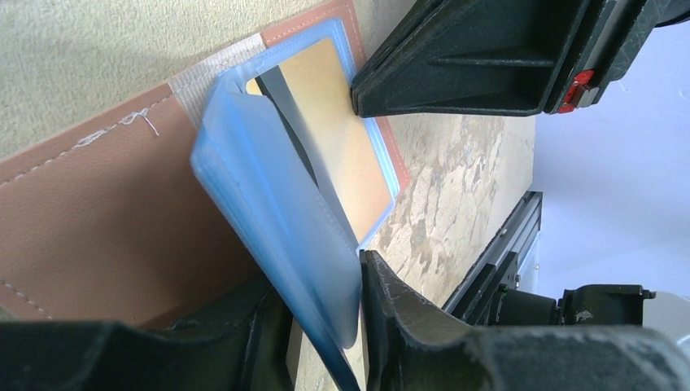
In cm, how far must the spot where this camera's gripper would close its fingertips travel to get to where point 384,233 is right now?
7.0

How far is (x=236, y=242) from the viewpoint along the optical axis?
0.422 feet

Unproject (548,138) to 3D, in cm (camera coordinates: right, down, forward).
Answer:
(33.1, -9.7, 58.1)

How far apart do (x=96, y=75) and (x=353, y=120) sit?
0.350ft

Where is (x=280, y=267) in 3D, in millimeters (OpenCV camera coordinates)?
(-17, 17, 87)

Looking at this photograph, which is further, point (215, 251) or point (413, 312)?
point (215, 251)

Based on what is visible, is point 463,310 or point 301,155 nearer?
point 301,155

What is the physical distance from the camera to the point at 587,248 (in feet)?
1.976

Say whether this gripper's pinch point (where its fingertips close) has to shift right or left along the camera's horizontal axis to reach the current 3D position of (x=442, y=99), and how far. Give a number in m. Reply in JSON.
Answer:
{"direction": "right", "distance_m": 0.049}

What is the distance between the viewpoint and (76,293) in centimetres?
9.1

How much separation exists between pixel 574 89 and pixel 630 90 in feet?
1.556

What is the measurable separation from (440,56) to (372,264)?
0.090 metres

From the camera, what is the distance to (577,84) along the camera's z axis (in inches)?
5.59

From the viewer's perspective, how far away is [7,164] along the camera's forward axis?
0.078 m

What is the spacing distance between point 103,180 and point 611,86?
0.625 metres

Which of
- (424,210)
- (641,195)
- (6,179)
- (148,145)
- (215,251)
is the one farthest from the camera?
(641,195)

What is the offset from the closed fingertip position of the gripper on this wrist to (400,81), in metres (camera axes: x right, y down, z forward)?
(0.029, -0.074, 0.001)

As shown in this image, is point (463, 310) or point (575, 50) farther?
point (463, 310)

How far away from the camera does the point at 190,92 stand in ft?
0.359

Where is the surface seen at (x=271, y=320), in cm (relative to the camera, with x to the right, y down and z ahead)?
(-1.8, 2.9, 8.2)

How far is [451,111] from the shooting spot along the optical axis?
0.159 m

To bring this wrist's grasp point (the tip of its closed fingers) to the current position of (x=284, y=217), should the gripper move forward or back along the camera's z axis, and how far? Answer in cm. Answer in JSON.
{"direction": "back", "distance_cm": 4.4}

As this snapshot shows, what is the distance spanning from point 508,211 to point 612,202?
0.223 meters

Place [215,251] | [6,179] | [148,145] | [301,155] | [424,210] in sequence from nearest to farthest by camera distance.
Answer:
[6,179] → [148,145] → [215,251] → [301,155] → [424,210]

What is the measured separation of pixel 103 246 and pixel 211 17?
77 mm

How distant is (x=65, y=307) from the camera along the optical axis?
0.089 meters

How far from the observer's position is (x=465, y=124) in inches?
11.91
